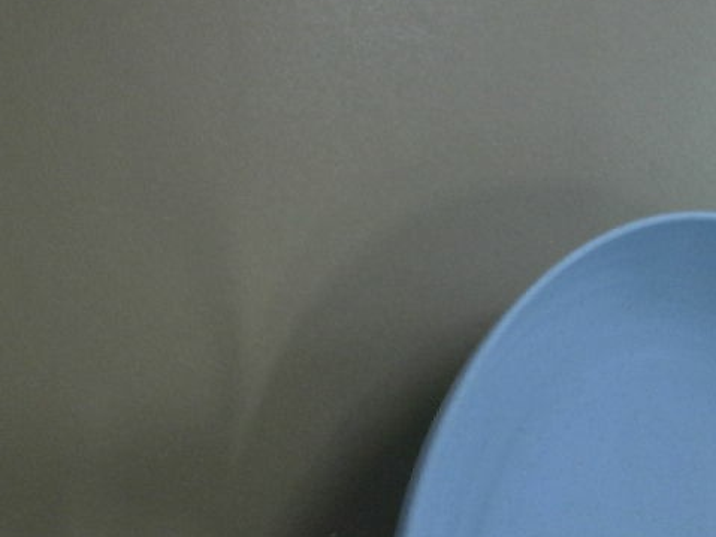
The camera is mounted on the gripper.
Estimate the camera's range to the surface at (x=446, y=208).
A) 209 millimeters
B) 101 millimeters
A
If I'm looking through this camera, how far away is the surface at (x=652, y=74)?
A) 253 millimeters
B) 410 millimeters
A
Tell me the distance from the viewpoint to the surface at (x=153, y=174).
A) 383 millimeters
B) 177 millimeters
B
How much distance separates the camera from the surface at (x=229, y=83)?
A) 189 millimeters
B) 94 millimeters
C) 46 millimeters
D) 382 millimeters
A
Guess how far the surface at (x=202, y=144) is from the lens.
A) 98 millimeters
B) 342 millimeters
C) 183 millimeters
C
